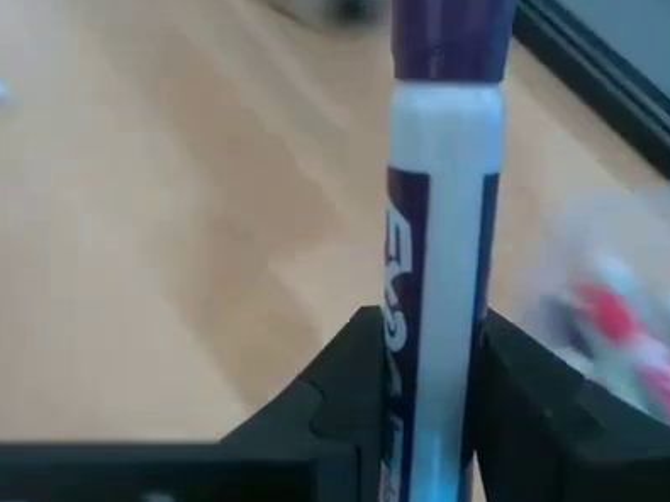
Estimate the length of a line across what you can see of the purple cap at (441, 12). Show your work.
True size ≈ 1.6 cm
Opposite edges: (394, 12), (513, 12)
Apparent size = 513 - 394 = 119 px
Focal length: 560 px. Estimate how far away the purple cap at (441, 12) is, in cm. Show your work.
Distance from the camera = focal length · true size / apparent size = 560 · 1.6 / 119 = 7.5 cm
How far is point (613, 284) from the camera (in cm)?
27.5
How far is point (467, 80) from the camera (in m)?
0.073
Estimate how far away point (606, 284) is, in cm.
25.1
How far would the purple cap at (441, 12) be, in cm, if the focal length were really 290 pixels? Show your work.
Distance from the camera = focal length · true size / apparent size = 290 · 1.6 / 119 = 3.9 cm
